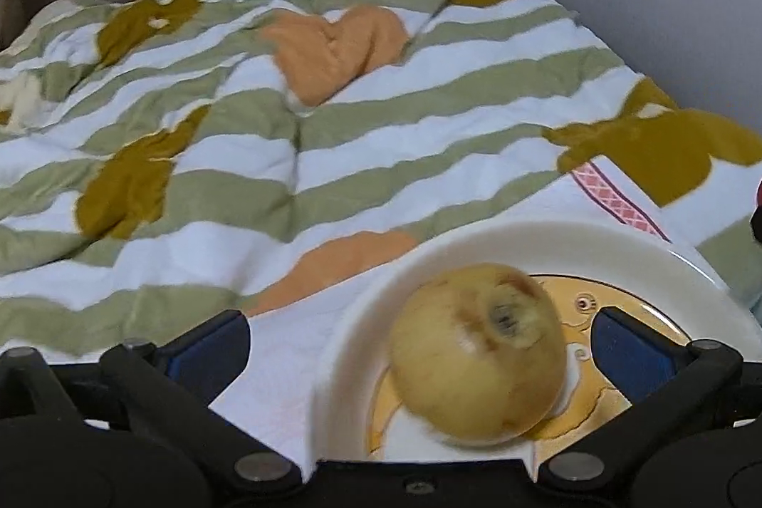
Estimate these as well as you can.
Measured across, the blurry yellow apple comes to 6.7 cm.
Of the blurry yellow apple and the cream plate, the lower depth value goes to the blurry yellow apple.
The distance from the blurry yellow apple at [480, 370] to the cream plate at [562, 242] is 10.3 cm.
